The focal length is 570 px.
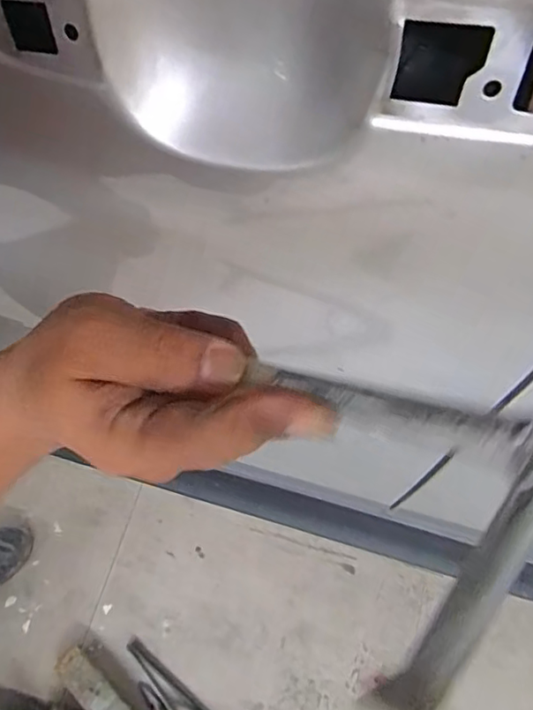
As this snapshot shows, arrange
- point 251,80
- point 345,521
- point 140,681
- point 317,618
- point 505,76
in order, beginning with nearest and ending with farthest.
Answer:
point 505,76, point 251,80, point 345,521, point 140,681, point 317,618

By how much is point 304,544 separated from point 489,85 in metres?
0.985

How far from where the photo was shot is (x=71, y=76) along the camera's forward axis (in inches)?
9.70

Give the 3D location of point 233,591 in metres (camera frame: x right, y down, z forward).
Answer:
(-0.063, 0.452, 1.032)

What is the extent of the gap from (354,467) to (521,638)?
578 mm

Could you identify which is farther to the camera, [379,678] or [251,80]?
[379,678]

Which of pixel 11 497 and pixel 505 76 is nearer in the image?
pixel 505 76

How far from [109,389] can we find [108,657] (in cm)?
92.6

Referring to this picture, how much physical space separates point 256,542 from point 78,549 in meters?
0.347

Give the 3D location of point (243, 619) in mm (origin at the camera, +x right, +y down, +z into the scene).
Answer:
(-44, 496, 1008)

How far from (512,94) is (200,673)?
0.997m

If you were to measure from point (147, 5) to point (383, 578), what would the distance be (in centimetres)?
104.8

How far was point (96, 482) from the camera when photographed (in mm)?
1077

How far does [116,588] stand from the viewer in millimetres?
1020

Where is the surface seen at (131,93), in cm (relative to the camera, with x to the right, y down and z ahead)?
(-5.8, -10.8, 24.9)

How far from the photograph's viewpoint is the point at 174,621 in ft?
3.222

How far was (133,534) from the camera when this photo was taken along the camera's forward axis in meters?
1.060

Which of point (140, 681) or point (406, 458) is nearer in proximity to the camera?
point (406, 458)

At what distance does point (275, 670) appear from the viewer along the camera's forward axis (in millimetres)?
967

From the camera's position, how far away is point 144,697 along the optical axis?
902 mm

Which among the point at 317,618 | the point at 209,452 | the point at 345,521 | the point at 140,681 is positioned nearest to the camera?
the point at 209,452

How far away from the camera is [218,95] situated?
0.249m

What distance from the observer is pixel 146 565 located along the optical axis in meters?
1.037
